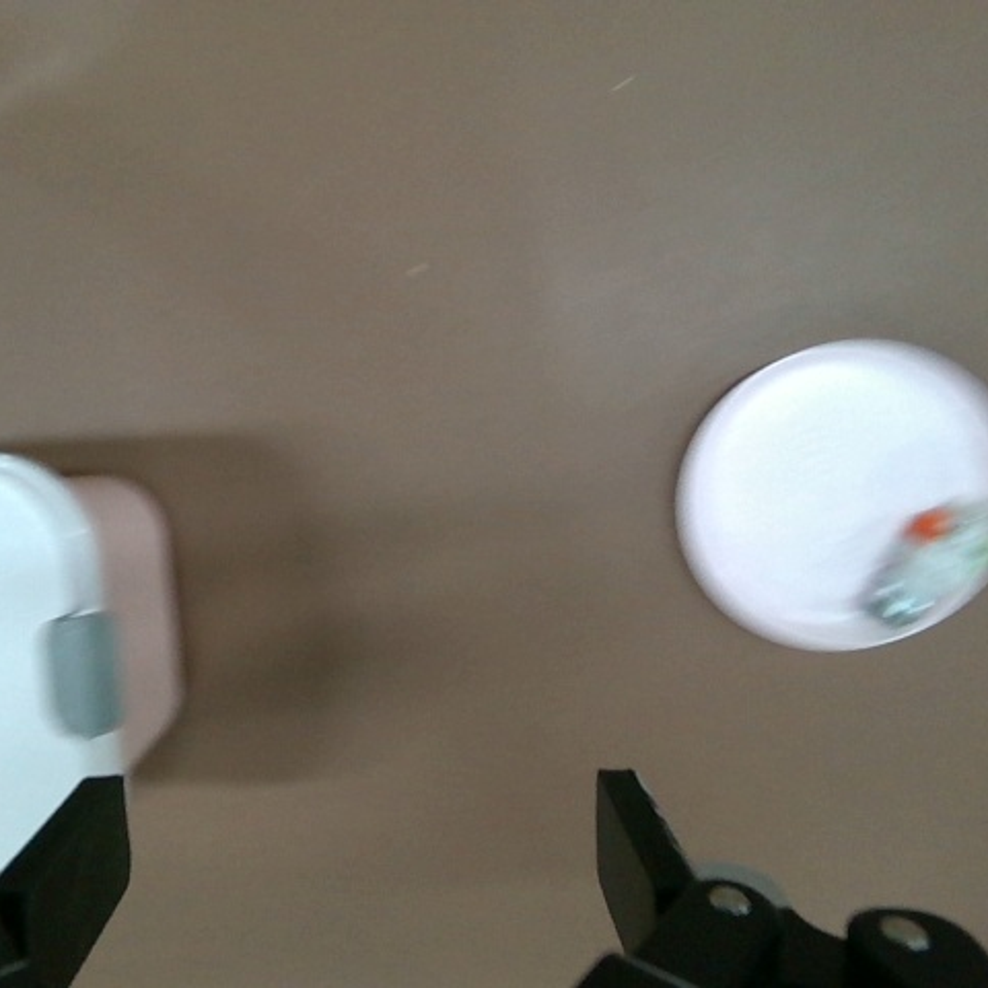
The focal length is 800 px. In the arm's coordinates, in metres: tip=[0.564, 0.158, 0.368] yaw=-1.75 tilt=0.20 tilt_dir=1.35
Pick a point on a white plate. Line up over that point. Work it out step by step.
White plate: at (847, 437)
Where the gripper would land: (503, 525)
Error right in the picture ~ 0.210 m
Error up in the picture ~ 0.057 m
Picture right, in the arm's axes = (cos(yaw), sin(yaw)) = (cos(-1.75), sin(-1.75)) = (-0.178, -0.984)
Picture up, in the arm's axes = (-sin(yaw), cos(yaw)) = (0.984, -0.178)
Move = error right * picture right + error up * picture up = 0.210 * (-0.178, -0.984) + 0.057 * (0.984, -0.178) = (0.019, -0.217) m
New position = tip + move = (0.564, 0.158) + (0.019, -0.217) = (0.583, -0.059) m
Distance to move = sqrt(0.019**2 + (-0.217)**2) = 0.218 m
Lined up before moving (within 0.02 m)? 0.218 >= 0.02, so no
